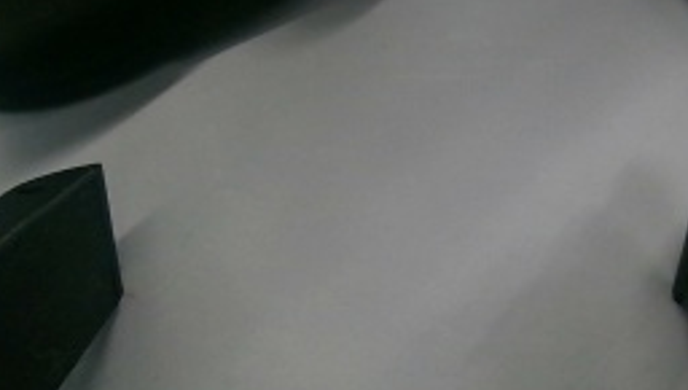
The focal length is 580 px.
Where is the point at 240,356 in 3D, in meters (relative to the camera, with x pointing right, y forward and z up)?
(-0.016, 0.091, -0.025)

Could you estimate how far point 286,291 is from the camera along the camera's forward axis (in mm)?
95

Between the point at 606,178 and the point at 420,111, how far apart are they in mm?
36

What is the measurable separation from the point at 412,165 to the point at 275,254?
2.9 centimetres

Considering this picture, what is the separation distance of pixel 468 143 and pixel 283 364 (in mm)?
51

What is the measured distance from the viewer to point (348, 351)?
0.091m

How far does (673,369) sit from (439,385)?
3.7 cm

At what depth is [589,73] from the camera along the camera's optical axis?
0.372 ft

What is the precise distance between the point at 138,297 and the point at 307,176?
0.114ft

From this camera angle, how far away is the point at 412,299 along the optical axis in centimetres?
9.5

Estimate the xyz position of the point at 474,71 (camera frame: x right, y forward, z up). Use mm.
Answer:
(26, 113, 24)

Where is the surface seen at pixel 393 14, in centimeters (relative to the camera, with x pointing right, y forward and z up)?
(1.0, 11.9, 3.7)

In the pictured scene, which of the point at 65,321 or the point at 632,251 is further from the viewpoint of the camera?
the point at 632,251

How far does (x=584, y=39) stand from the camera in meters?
0.117

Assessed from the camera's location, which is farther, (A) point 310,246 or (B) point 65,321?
(A) point 310,246

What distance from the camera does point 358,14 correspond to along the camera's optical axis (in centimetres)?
11.9

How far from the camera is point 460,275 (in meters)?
0.096

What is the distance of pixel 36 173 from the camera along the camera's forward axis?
105mm

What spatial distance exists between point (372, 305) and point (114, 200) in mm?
49

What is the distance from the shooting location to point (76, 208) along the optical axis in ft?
0.244
